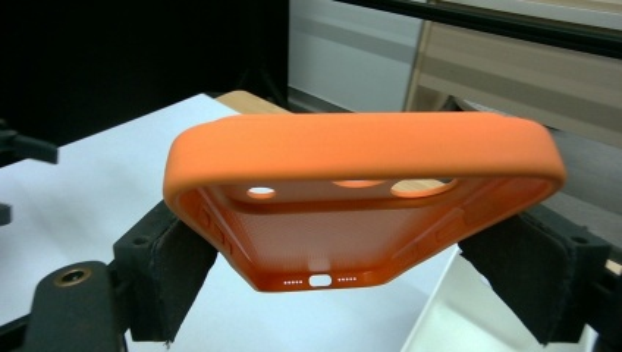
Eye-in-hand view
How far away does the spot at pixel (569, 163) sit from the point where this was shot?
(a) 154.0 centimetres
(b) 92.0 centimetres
a
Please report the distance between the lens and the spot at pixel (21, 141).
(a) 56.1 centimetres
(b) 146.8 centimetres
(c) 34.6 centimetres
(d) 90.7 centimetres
c
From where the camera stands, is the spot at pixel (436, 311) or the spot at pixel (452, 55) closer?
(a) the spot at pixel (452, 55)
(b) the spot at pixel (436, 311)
b
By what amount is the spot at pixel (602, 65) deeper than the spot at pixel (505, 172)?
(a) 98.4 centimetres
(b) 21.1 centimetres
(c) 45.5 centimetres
a
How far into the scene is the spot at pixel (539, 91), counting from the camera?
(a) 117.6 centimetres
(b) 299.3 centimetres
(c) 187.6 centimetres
a
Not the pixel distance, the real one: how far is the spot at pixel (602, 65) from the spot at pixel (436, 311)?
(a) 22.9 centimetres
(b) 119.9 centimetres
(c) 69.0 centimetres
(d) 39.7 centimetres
b
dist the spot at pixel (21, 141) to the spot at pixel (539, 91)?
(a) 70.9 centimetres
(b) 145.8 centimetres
b
